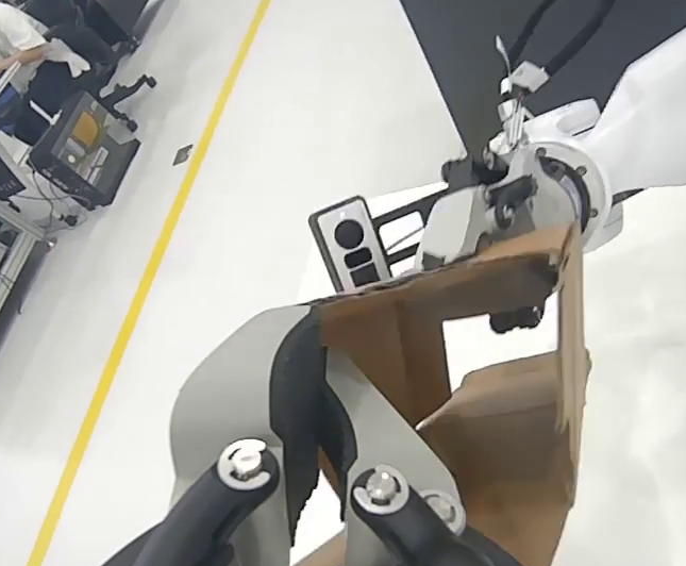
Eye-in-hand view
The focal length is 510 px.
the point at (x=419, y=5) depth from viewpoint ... 3.7 feet
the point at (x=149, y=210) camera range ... 8.5 feet
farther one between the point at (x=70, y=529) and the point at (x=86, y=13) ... the point at (x=86, y=13)
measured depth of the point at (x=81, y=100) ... 9.3 feet
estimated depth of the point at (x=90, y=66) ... 10.4 feet
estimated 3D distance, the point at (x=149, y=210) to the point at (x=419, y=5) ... 6.1 feet
